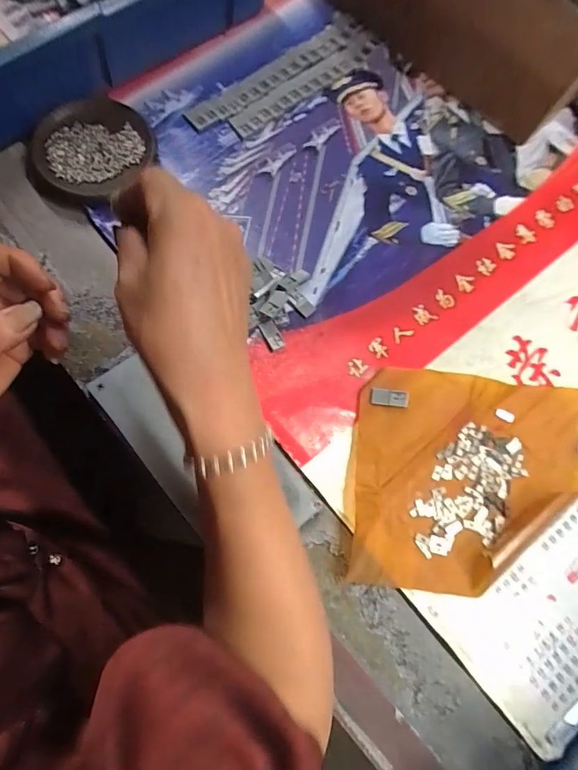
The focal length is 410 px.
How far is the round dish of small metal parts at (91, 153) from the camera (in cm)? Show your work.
Edges: (26, 153), (158, 153)
Actual size ~ 12.6 cm
Size in pixels = 158 - 26 = 132 px
Depth = focal length * actual size / size in pixels = 410 * 12.6 / 132 = 39.1 cm
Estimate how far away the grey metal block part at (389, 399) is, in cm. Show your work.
Edges: (370, 396), (408, 400)
Actual size ~ 3.2 cm
Size in pixels = sqrt((408 - 370)**2 + (400 - 396)**2) = 38 px
Depth = focal length * actual size / size in pixels = 410 * 3.2 / 38 = 34.5 cm
